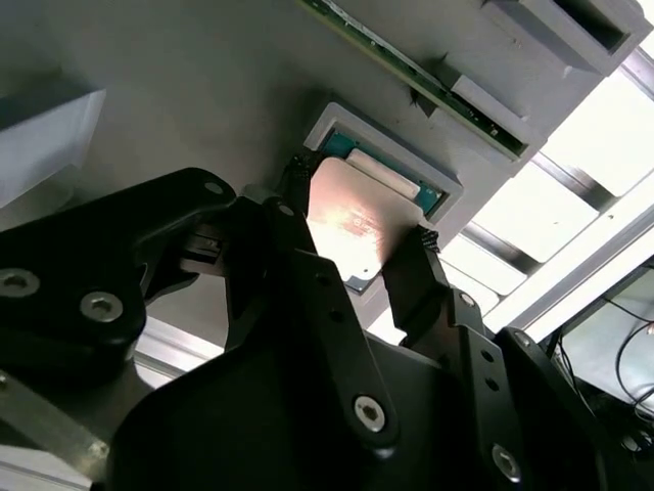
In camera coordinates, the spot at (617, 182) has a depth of 161mm.
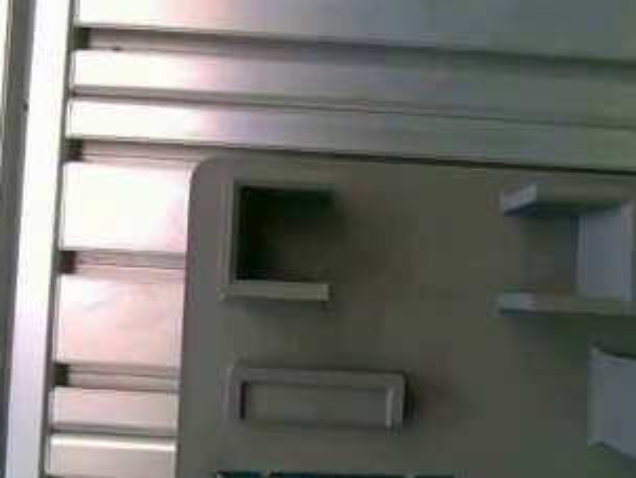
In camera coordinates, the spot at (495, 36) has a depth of 303mm.
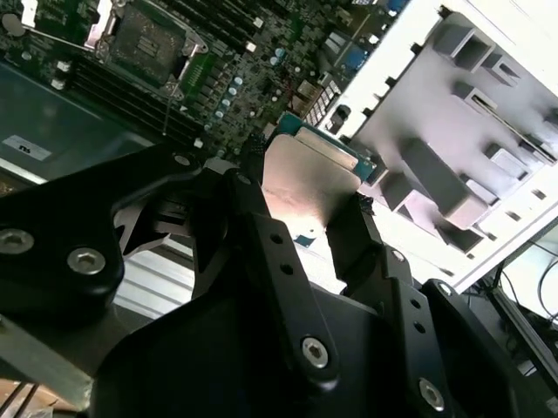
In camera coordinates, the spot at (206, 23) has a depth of 328mm.
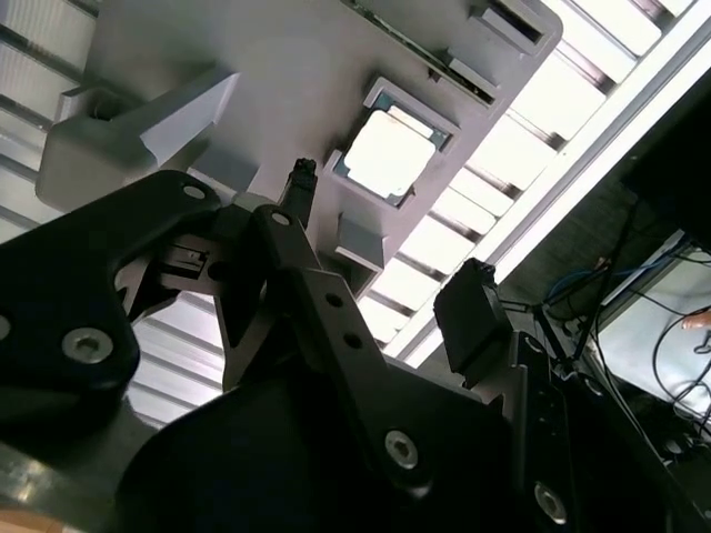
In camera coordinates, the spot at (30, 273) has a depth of 66mm.
